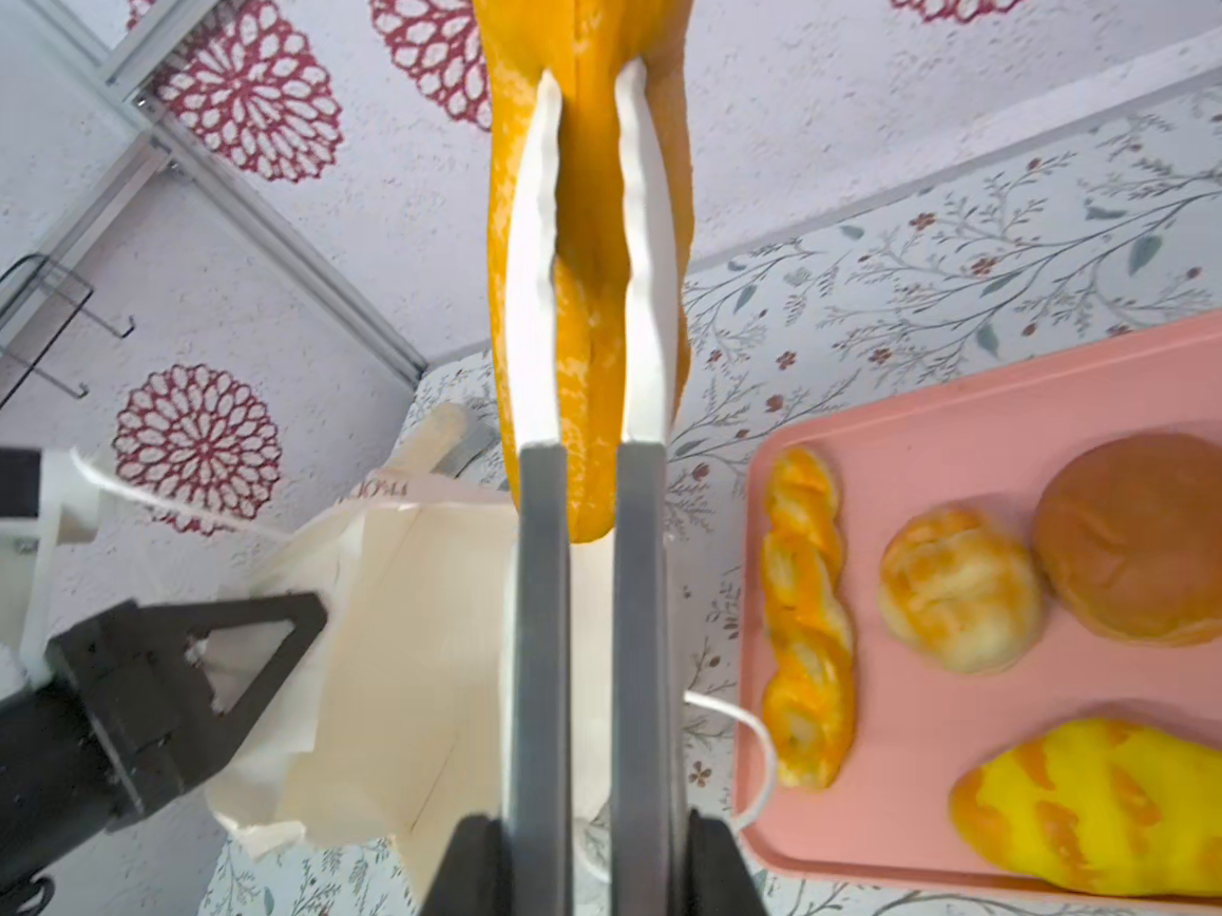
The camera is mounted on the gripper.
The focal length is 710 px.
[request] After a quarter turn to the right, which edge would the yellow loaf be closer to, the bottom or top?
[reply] bottom
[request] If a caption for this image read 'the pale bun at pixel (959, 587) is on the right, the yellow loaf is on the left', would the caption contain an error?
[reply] yes
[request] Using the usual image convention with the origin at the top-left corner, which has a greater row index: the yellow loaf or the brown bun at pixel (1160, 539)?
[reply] the yellow loaf
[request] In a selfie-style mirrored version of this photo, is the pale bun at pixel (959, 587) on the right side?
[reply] no
